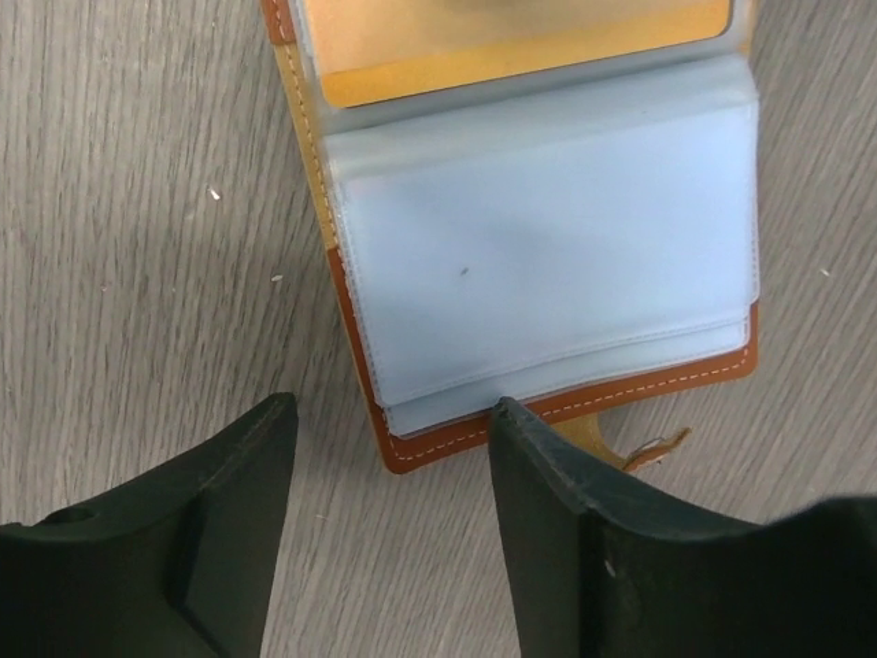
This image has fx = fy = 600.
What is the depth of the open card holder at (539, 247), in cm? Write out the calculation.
True size: about 10.1 cm
Edges: (324, 235), (757, 232)
Size in the image = sqrt((757 - 324)^2 + (235 - 232)^2) = 433 px
Distance from the camera = focal length * true size / size in the image = 600 * 10.1 / 433 = 14.0 cm
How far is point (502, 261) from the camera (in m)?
0.132
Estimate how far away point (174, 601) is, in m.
0.067
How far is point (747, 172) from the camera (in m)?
0.132
